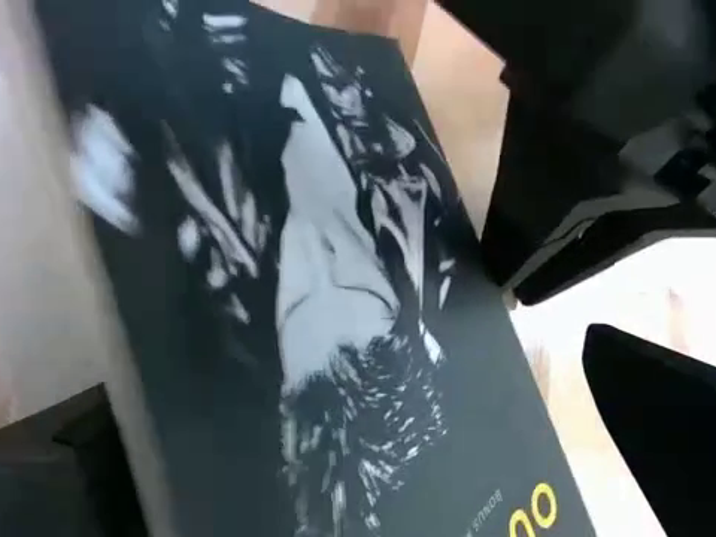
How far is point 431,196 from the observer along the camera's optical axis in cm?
16.3

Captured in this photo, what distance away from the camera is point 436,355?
137 millimetres

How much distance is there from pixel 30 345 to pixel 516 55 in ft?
0.39

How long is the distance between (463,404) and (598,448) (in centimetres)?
10.4

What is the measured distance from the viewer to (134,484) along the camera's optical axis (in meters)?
0.07

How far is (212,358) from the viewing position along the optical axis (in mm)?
85

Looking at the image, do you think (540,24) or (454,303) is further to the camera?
(454,303)

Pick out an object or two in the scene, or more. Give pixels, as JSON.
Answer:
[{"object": "paperback", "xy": [322, 300]}]

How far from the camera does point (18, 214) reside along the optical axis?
0.12m

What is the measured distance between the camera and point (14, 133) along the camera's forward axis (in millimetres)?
119

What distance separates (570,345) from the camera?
0.21 m

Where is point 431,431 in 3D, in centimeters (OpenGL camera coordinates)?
(1.9, -4.2, -12.5)

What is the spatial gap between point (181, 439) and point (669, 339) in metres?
0.27

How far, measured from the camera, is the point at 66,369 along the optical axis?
0.11 m

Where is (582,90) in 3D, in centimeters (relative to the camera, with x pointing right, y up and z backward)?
(4.0, 3.2, -8.4)

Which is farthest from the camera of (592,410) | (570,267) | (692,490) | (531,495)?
(592,410)

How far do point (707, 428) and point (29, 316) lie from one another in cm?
13.4

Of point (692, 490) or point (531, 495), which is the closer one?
point (692, 490)
